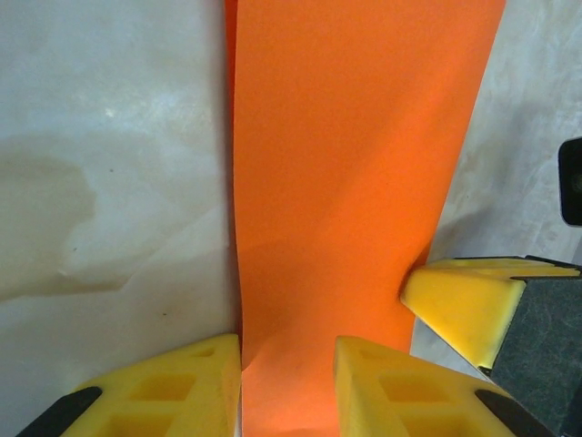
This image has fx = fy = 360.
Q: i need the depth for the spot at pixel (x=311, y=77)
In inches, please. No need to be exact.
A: 3 inches
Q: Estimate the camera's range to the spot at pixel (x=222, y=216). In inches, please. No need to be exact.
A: 3 inches
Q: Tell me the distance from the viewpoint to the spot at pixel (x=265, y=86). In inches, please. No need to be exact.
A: 3 inches
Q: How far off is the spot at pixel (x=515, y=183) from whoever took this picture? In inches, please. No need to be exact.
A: 8 inches
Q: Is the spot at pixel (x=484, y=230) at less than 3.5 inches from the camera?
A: no
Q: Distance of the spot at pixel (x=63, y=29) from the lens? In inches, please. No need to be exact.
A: 2 inches
